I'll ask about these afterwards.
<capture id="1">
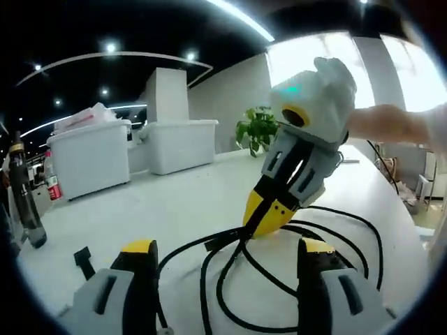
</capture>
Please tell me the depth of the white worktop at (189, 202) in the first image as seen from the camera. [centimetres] 31.1 cm
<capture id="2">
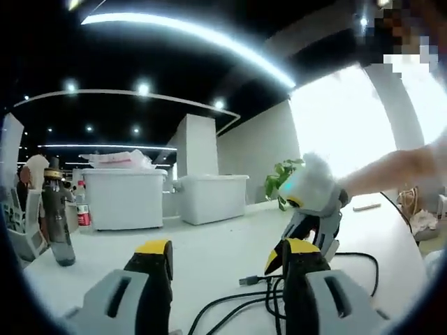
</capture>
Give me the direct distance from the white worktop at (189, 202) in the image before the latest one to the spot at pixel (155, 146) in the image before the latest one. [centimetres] 40.1 cm
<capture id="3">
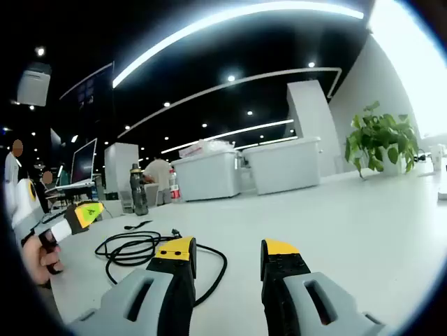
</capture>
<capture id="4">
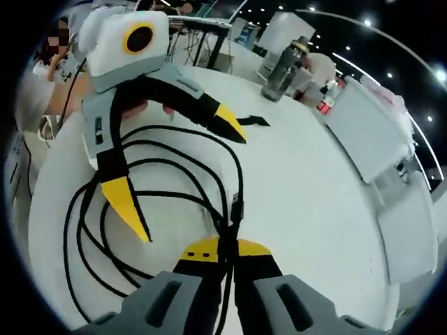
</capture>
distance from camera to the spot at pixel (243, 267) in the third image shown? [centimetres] 15.4 cm
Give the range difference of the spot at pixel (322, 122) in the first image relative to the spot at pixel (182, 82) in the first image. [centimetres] -260.6 cm
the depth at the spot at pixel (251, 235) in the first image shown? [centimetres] 15.6 cm
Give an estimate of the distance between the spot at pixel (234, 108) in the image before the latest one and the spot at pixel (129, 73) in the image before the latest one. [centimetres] 310.0 cm
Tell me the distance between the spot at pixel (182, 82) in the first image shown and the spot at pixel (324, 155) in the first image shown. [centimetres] 339.3 cm
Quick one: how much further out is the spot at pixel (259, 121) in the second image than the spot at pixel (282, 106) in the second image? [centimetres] 54.7 cm
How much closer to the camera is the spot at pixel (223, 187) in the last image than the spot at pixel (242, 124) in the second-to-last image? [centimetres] 501.6 cm
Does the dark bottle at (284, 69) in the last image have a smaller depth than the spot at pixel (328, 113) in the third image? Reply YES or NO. YES
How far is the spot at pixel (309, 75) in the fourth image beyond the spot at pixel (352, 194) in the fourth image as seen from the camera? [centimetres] 88.3 cm
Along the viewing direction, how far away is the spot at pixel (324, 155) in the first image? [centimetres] 12.2 cm
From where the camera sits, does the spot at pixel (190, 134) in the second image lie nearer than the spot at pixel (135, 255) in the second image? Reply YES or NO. NO
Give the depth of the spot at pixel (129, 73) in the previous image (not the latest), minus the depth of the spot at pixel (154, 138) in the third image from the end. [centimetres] -276.3 cm
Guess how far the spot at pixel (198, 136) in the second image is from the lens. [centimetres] 309.9 cm
